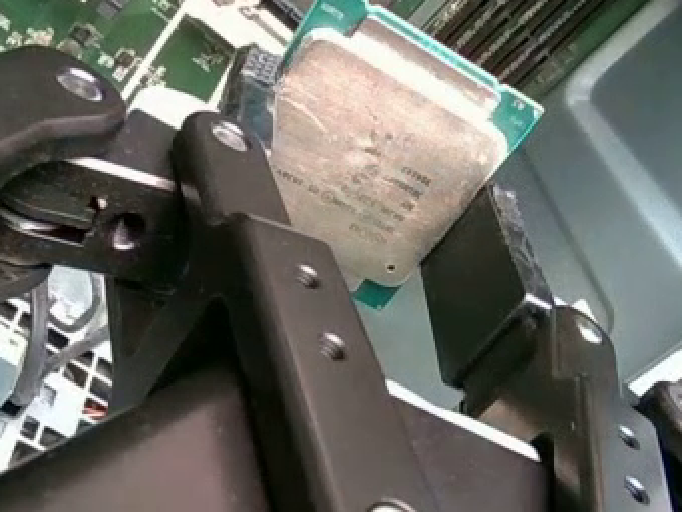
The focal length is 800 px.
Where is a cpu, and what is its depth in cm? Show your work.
Location: (380, 153)
Edge pixels: (275, 91), (462, 209)
Apparent size = √((462 − 275)² + (209 − 91)²) = 221 px
Real size ≈ 4.3 cm
Distance = focal length × real size ÷ apparent size = 800 × 4.3 ÷ 221 = 15.6 cm
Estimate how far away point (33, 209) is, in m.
0.103
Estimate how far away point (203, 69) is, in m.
0.286
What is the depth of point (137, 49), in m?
0.281
